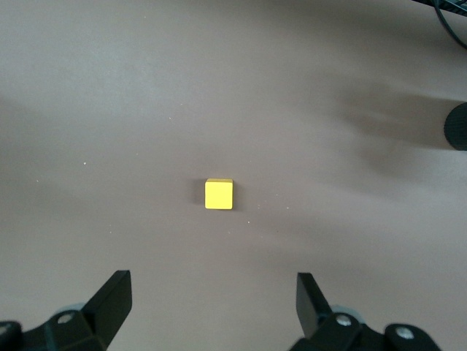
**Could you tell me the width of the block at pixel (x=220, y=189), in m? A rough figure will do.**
Approximately 0.05 m

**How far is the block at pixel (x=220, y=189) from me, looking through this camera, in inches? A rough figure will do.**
Approximately 20 in

